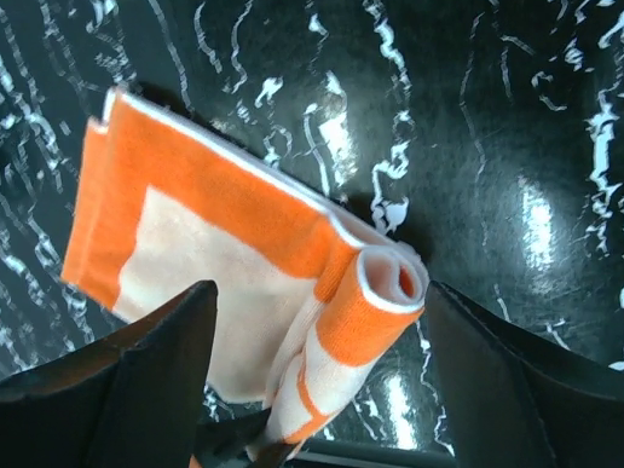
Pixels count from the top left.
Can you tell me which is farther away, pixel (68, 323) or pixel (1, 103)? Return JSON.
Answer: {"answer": "pixel (68, 323)"}
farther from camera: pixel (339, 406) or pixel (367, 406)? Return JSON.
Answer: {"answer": "pixel (367, 406)"}
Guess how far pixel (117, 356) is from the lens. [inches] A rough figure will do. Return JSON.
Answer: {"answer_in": 4}
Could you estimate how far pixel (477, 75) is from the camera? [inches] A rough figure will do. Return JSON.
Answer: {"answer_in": 10}
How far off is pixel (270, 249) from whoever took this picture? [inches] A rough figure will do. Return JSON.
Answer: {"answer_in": 12}
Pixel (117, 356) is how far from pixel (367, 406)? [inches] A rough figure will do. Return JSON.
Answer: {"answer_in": 12}
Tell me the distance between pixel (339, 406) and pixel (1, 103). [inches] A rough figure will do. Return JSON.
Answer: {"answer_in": 14}
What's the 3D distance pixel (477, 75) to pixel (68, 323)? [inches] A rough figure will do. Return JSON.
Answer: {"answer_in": 17}
